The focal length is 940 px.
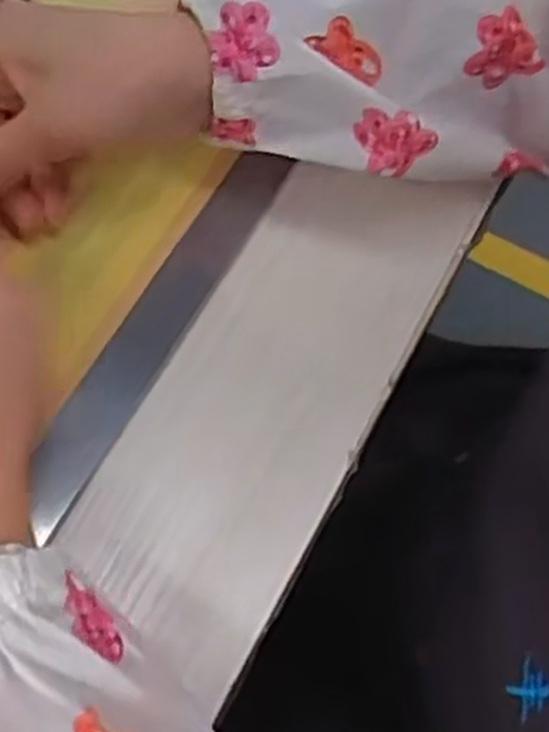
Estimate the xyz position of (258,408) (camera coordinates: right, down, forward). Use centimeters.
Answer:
(-0.6, 1.5, 34.7)

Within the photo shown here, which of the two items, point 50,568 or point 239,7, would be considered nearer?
point 50,568

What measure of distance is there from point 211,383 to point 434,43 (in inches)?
5.86

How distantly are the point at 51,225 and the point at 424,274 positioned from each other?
149mm

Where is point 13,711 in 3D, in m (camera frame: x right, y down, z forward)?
(-0.068, 0.089, 0.244)

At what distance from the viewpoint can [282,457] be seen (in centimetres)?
34.1

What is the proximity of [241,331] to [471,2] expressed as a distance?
0.481ft

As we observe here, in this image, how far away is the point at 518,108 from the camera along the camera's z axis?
360 millimetres

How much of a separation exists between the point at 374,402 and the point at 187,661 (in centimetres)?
11.5

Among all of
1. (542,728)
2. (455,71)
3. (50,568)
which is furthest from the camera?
(455,71)

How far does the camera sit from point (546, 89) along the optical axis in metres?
0.353

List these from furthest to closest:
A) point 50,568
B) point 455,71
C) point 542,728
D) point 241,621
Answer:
point 455,71 → point 241,621 → point 50,568 → point 542,728

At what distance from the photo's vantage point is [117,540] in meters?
0.322

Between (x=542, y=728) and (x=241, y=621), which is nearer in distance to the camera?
(x=542, y=728)

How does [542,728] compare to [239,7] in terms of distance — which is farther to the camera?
[239,7]

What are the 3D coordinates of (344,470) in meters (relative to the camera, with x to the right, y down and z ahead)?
(0.025, 0.037, 0.341)

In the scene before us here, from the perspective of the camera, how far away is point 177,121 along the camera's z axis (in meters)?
0.343

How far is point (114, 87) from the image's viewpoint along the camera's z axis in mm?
326

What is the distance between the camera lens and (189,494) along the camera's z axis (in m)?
0.331

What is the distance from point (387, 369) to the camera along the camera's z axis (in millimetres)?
358

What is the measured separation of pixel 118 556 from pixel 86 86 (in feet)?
0.539

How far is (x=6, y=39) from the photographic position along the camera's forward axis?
12.79 inches

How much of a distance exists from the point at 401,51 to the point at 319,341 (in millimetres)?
111
